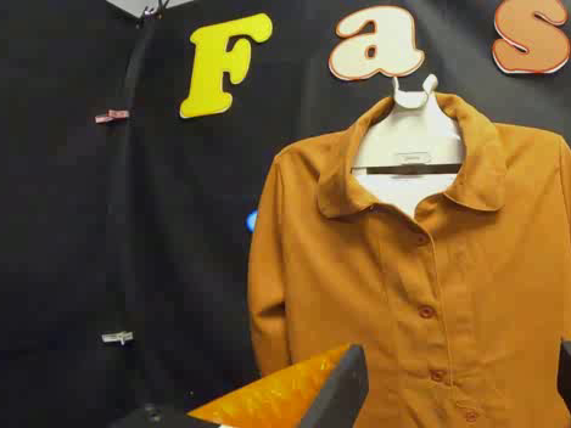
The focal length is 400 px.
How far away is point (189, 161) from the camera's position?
993 mm

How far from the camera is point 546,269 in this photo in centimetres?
35.8

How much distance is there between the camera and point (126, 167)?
1.06 meters

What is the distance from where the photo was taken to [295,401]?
113mm

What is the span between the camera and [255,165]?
93.0 centimetres

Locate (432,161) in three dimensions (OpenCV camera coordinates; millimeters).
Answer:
(167, -70, 431)

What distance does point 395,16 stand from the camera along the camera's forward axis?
0.83 m

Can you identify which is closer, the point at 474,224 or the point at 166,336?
the point at 474,224

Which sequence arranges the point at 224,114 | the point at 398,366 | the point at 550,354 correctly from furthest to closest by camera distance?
the point at 224,114, the point at 398,366, the point at 550,354

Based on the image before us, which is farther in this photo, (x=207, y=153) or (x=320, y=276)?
(x=207, y=153)

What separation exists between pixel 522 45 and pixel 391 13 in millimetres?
338

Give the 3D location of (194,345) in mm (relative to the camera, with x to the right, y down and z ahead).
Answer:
(-275, 385, 993)

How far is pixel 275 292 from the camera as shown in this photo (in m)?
0.49

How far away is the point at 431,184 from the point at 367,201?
0.252 ft

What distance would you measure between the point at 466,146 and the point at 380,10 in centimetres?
66.5

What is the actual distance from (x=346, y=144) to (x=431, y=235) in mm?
157

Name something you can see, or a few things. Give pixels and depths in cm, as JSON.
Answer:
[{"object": "orange-brown buttoned shirt", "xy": [434, 299], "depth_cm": 41.2}]

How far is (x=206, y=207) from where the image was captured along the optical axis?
38.34 inches
